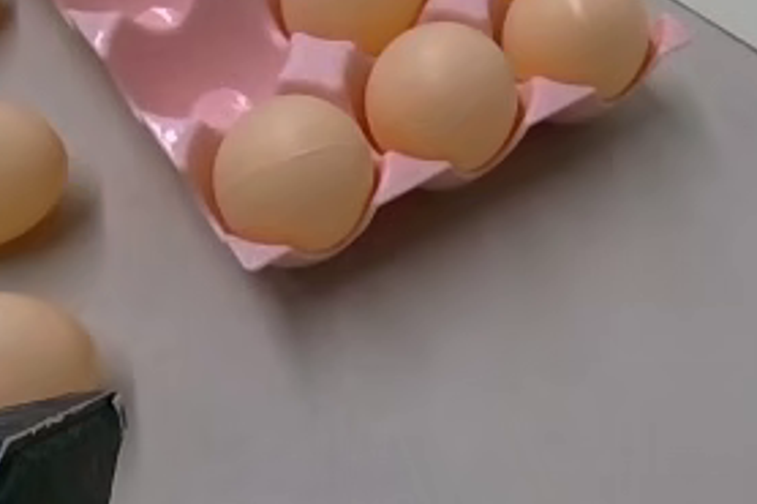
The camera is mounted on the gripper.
1. What's the actual width across the smooth tan oval egg at column 295, row 167?
3.8 centimeters
2. distance from camera to the smooth tan oval egg at column 295, row 167?
24.8 centimeters
